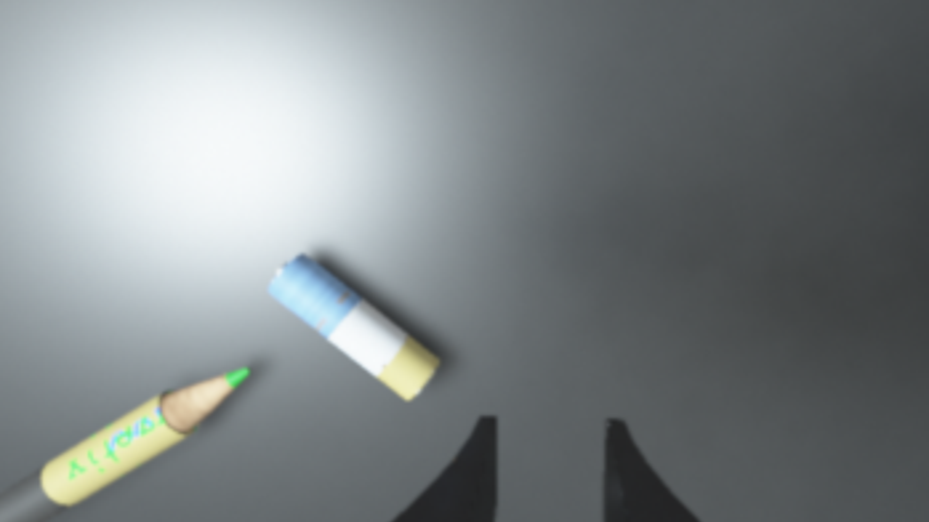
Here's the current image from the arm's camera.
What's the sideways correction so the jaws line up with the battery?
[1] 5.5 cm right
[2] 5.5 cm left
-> [2]
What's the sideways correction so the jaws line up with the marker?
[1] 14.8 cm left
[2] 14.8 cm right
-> [1]
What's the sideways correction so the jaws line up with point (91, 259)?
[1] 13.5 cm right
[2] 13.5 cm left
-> [2]
